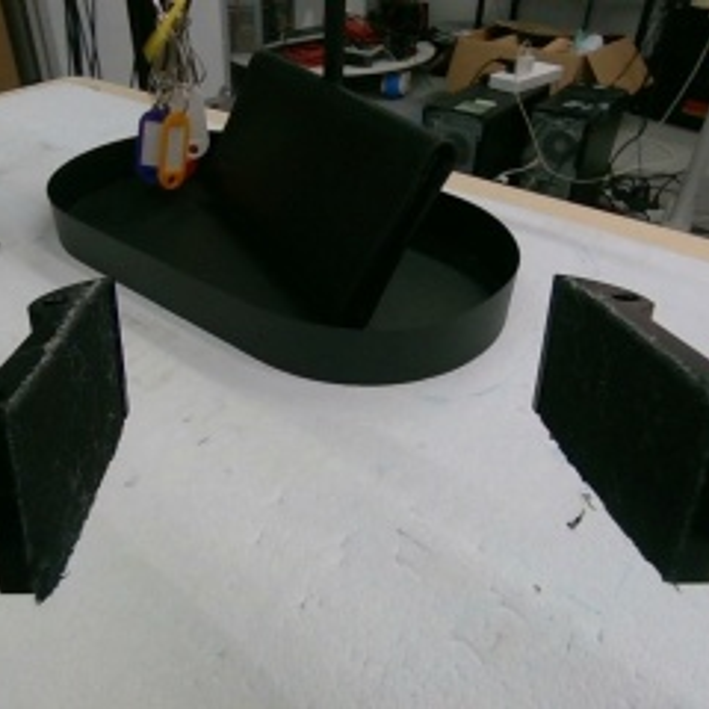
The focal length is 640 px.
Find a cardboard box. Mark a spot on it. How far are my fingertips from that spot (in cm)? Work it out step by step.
Where the fingertips would meet: pixel (331, 391), depth ≈ 11.2 cm
Cardboard box: pixel (494, 42), depth ≈ 235.0 cm
Ahead = object depth - fingertip depth = 235.0 - 11.2 = 223.8 cm
Right of the fingertips ≈ 78.0 cm
Down from the fingertips ≈ -114.9 cm
Distance = √(ahead² + right² + down²) = √(223.8² + 78.0² + (-114.9)²) = 263.4 cm
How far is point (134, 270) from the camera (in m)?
0.332
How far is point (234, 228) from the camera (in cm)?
40.1
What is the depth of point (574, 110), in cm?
155.3
